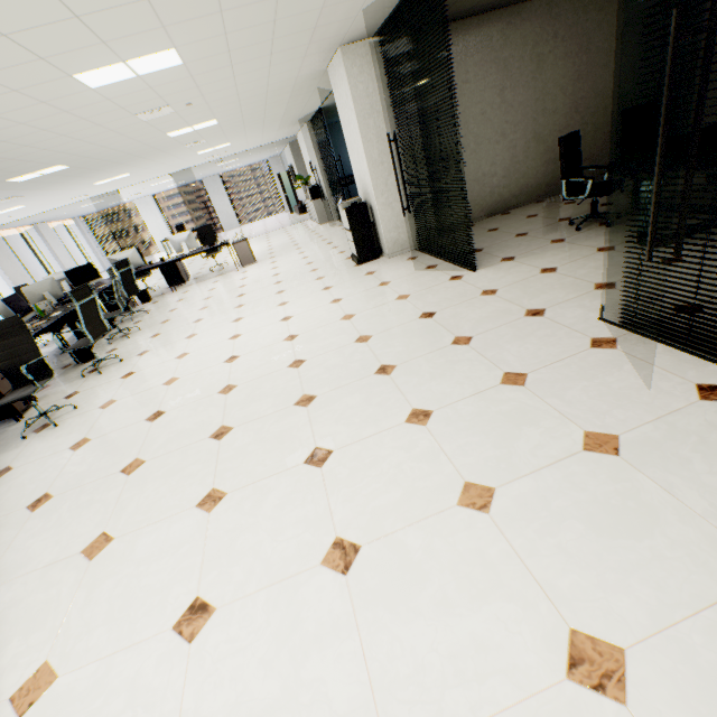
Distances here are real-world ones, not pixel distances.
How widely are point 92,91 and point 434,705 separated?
574cm

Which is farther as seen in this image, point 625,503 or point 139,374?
point 139,374

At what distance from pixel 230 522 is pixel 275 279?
5884mm

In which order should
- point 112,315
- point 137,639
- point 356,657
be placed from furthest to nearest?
point 112,315 → point 137,639 → point 356,657

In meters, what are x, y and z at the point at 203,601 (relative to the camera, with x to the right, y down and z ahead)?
(-0.77, 1.20, 1.78)

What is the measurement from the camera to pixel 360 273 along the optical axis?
6008mm

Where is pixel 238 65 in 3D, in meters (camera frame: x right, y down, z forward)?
(-1.49, -3.63, 4.44)

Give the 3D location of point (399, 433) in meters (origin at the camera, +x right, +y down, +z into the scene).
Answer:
(0.28, 0.51, 2.43)

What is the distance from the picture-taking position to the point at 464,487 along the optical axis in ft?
6.33

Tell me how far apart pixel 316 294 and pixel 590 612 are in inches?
198

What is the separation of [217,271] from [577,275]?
903 cm

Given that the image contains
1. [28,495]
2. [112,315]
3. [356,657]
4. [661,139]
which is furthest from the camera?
[112,315]

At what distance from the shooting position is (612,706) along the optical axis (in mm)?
1115

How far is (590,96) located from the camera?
21.3 ft

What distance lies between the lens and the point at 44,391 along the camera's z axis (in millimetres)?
5219

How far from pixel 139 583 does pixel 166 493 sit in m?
0.66

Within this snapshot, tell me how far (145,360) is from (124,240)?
297ft

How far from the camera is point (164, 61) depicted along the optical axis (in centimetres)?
366

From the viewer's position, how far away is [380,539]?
1806 mm

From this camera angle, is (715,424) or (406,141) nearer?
(715,424)

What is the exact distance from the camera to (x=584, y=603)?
1.36 m

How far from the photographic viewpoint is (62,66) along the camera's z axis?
3.13 metres
